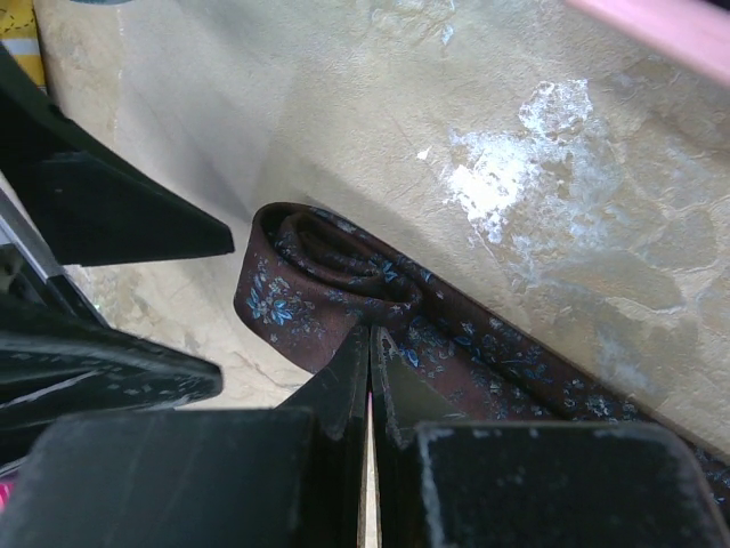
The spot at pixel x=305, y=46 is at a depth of 7 in.
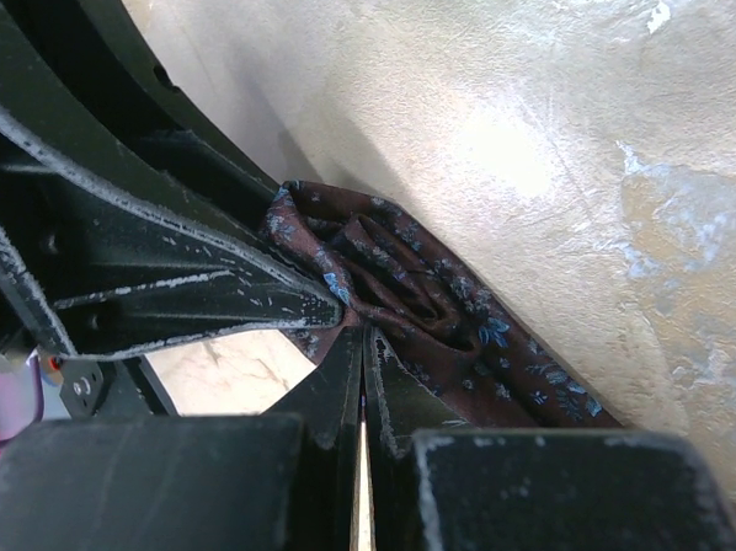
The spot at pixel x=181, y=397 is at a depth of 11 in.
